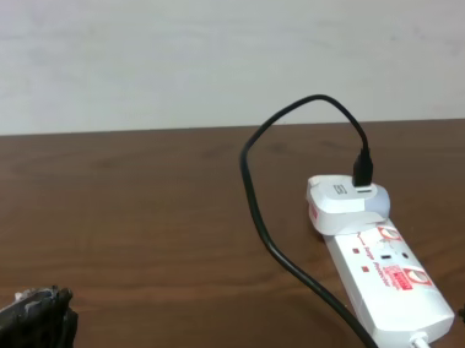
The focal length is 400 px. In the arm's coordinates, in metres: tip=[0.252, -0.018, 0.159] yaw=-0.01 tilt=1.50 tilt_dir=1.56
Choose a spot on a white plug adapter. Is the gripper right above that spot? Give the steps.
White plug adapter: pixel (345, 202)
Where the gripper would land: below the picture
Error right in the picture: about 0.069 m
Error up in the picture: about 0.227 m
Picture right, in the arm's axes = (cos(yaw), sin(yaw)) = (cos(-0.01), sin(-0.01)) = (1.000, -0.010)
Picture up, in the arm's axes = (-sin(yaw), cos(yaw)) = (0.010, 1.000)
Move = error right * picture right + error up * picture up = 0.069 * (1.000, -0.010) + 0.227 * (0.010, 1.000) = (0.071, 0.226) m
Goal = tip + move = (0.252, -0.018) + (0.071, 0.226) = (0.323, 0.208) m
Distance to move = sqrt(0.071^2 + 0.226^2) = 0.237 m
Lined up (within 0.02 m)? 0.237 >= 0.02, so no
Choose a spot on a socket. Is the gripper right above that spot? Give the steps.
Socket: pixel (390, 277)
Where the gripper would land: below the picture
Error right in the picture: about 0.093 m
Error up in the picture: about 0.162 m
Picture right, in the arm's axes = (cos(yaw), sin(yaw)) = (cos(-0.01), sin(-0.01)) = (1.000, -0.010)
Picture up, in the arm's axes = (-sin(yaw), cos(yaw)) = (0.010, 1.000)
Move = error right * picture right + error up * picture up = 0.093 * (1.000, -0.010) + 0.162 * (0.010, 1.000) = (0.095, 0.161) m
Goal = tip + move = (0.252, -0.018) + (0.095, 0.161) = (0.347, 0.143) m
Distance to move = sqrt(0.095^2 + 0.161^2) = 0.187 m
Lined up (within 0.02 m)? 0.187 >= 0.02, so no
